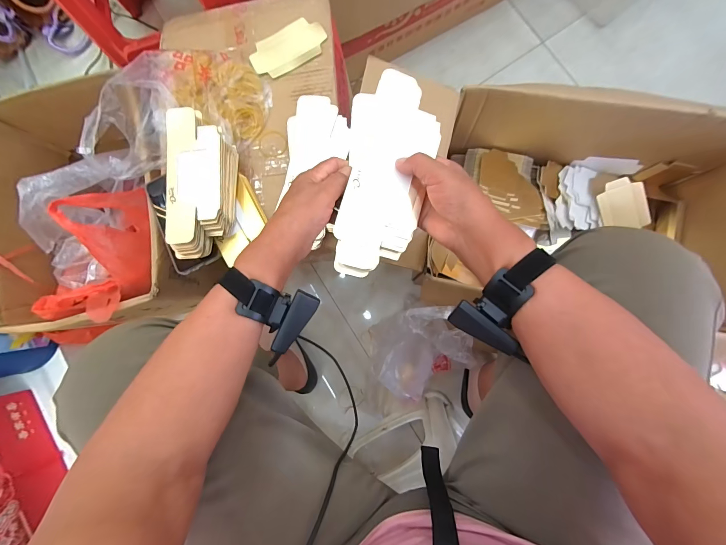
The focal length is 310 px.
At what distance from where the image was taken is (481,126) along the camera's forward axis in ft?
2.024

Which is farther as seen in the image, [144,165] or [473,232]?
[144,165]

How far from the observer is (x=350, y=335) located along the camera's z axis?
77.6 cm

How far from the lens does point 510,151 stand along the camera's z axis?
0.675 m

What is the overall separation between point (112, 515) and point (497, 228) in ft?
1.155

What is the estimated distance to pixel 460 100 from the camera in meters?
0.552

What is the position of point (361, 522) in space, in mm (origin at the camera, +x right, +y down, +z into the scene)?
(-2, 292, 361)

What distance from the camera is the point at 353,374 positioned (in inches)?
30.03

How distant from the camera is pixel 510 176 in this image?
2.153 ft

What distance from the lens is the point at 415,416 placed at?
0.651 meters

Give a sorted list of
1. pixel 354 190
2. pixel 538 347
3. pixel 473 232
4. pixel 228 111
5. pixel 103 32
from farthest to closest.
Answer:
pixel 103 32
pixel 228 111
pixel 354 190
pixel 473 232
pixel 538 347

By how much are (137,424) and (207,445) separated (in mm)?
64

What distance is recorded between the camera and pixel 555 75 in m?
0.775

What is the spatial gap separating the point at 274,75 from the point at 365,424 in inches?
28.87

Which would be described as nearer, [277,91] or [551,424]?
[551,424]

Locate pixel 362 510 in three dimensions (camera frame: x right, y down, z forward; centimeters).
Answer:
(-0.1, 28.7, 37.3)

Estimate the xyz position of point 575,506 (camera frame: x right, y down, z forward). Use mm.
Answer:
(199, 220, 290)

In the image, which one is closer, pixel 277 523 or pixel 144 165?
pixel 277 523

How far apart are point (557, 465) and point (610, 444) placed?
8.4 centimetres

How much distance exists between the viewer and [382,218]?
0.351m

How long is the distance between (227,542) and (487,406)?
0.309 m

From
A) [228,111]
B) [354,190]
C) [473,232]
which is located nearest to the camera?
[473,232]

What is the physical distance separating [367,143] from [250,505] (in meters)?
0.413
